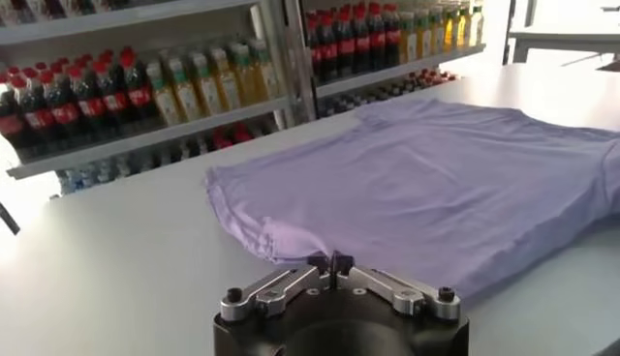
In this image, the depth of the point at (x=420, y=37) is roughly 1.305 m.
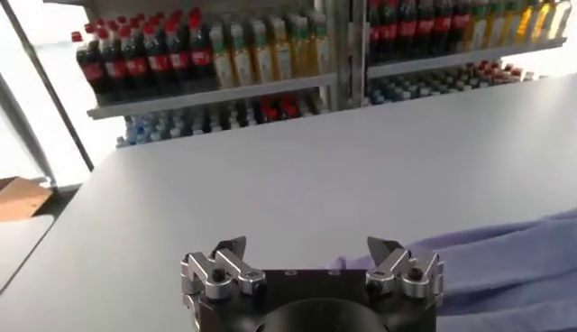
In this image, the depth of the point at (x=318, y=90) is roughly 1.401 m.
